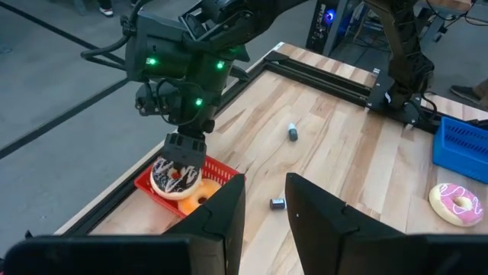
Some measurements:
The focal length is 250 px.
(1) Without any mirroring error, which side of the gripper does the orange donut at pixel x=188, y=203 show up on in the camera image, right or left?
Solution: left
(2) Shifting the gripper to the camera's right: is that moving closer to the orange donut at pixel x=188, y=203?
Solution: no
